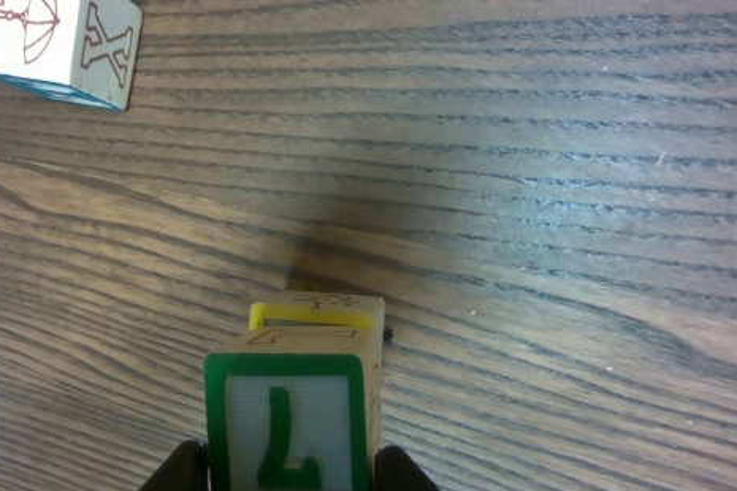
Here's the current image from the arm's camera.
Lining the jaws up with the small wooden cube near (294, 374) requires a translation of 0.2 cm to the left and 2.1 cm up.
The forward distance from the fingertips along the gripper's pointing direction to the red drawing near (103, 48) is 8.2 cm.
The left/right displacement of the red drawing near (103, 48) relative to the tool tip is 5.6 cm to the left.
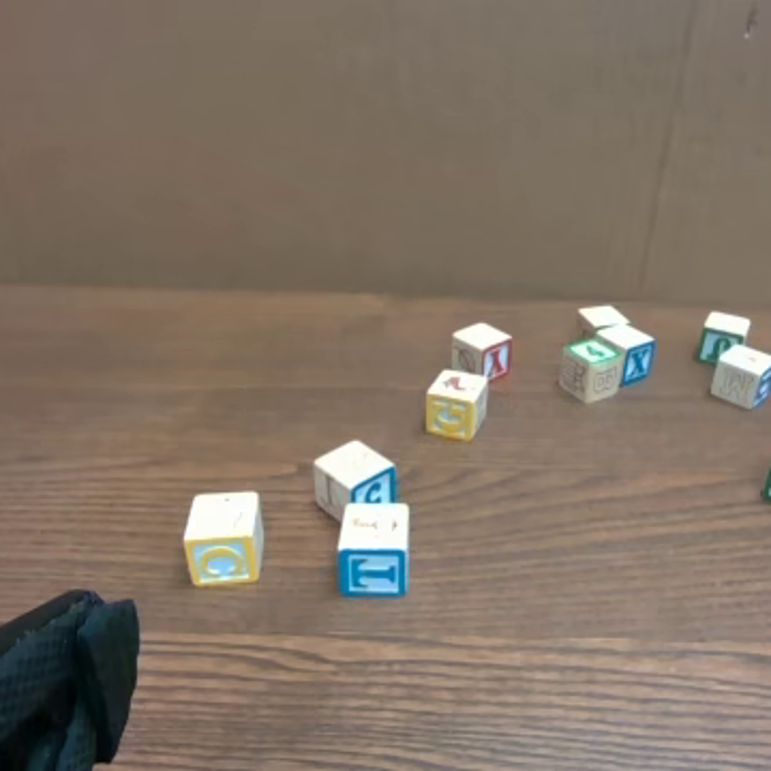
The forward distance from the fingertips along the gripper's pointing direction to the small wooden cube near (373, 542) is 17.3 cm.
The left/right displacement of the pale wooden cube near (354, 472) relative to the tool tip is 5.0 cm to the left.
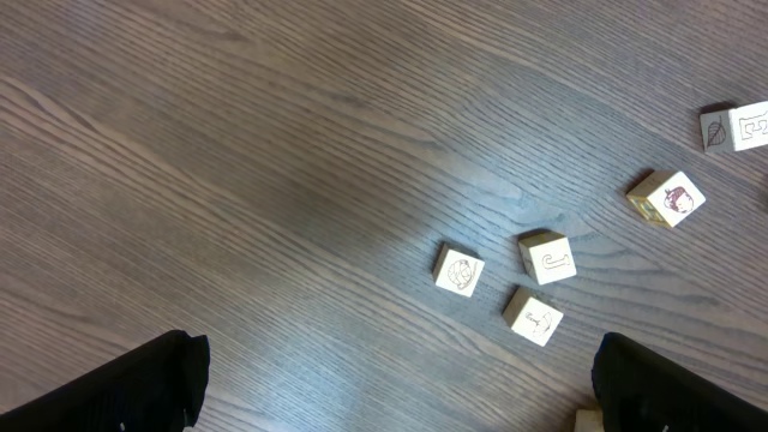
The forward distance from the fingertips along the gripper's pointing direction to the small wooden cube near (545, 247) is 17.9 cm.
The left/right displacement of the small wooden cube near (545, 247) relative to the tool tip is 11.9 cm to the right.
